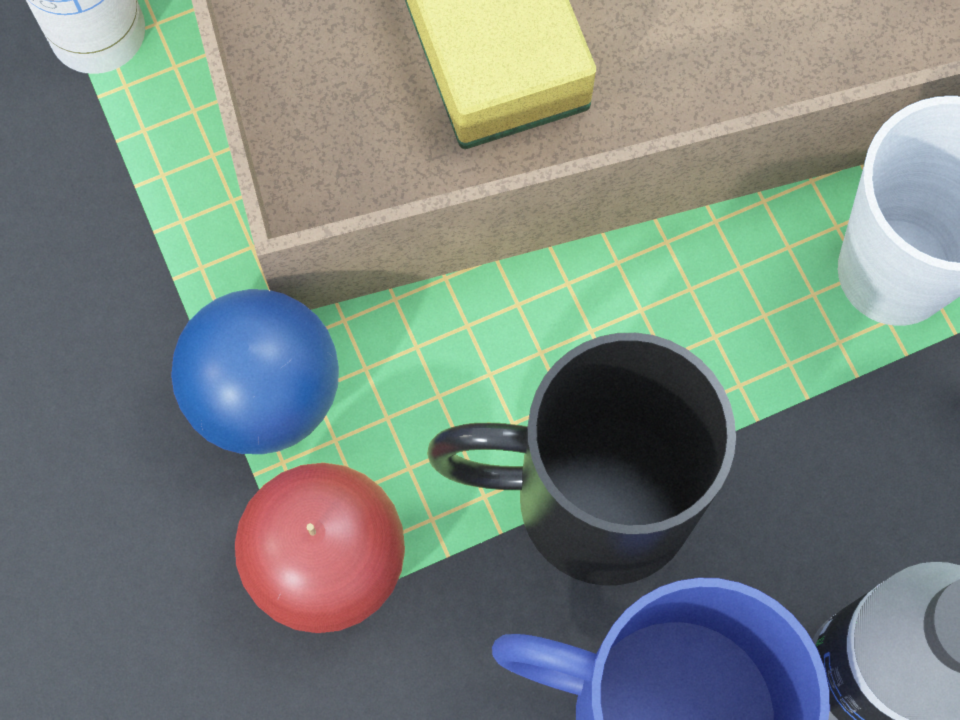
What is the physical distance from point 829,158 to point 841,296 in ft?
0.195

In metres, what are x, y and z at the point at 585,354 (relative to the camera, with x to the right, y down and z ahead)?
(0.038, -0.002, 0.576)

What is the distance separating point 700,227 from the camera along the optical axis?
2.310ft

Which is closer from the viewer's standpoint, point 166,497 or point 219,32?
point 166,497

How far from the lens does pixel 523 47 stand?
68.4 cm

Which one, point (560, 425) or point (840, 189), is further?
point (840, 189)

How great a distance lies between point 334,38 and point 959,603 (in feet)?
1.244

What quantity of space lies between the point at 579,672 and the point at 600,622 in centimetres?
8.8

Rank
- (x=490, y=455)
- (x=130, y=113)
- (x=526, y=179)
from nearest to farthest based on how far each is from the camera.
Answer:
(x=526, y=179), (x=490, y=455), (x=130, y=113)

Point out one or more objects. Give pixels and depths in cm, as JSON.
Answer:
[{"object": "cup", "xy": [914, 211], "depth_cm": 69.1}]

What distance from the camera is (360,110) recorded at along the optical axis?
2.353ft

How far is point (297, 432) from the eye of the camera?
0.636m

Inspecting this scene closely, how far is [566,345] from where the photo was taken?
688mm

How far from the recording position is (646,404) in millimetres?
643

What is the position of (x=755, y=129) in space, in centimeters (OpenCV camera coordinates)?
(10.9, -9.1, 63.9)

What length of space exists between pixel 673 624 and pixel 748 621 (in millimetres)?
55

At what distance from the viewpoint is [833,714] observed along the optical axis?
62.8 centimetres

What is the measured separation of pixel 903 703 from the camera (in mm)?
543
